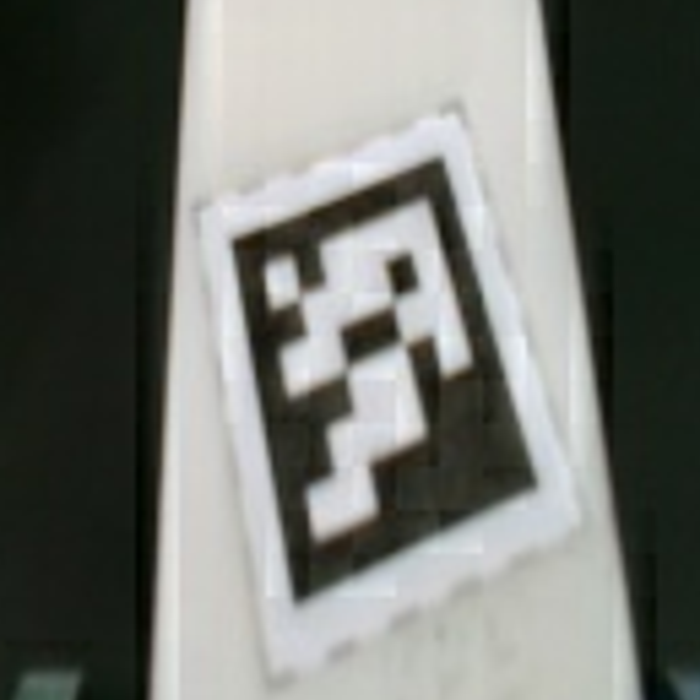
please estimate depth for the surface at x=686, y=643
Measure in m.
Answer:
About 0.165 m.
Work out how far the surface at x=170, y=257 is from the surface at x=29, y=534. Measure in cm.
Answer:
4.3 cm
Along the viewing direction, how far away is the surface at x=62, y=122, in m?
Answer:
Depth: 0.185 m.
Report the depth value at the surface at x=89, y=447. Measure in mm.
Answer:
It's roughly 161 mm from the lens.
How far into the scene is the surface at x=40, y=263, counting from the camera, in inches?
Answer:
Roughly 6.8 in.
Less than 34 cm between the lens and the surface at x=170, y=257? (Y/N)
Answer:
Y
